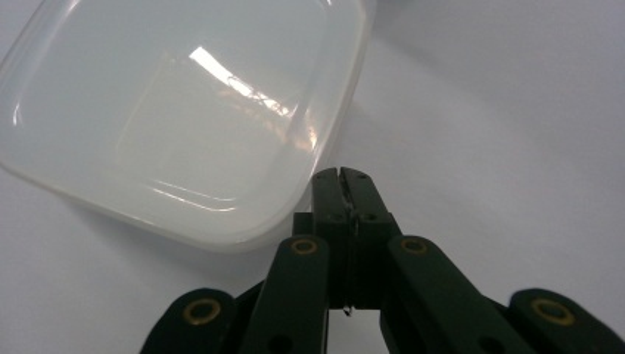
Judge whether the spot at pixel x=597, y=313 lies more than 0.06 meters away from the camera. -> Yes.
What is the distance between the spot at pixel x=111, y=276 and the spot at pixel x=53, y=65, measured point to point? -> 0.129 meters.
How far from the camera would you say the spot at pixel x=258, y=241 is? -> 0.160 meters.
